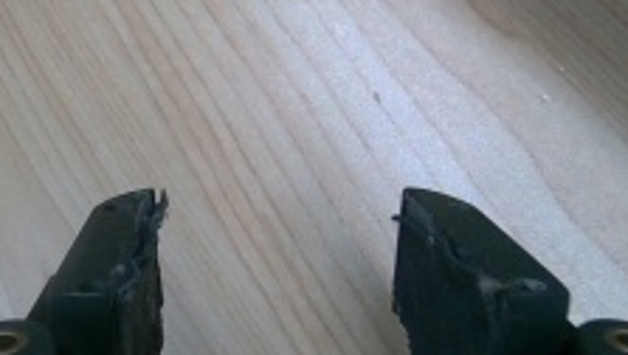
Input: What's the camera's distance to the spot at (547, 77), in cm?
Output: 15.0 cm
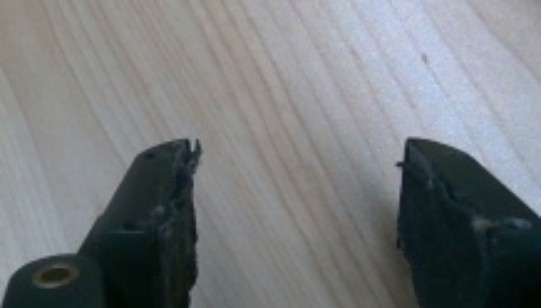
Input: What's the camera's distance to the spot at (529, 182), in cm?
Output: 12.6 cm
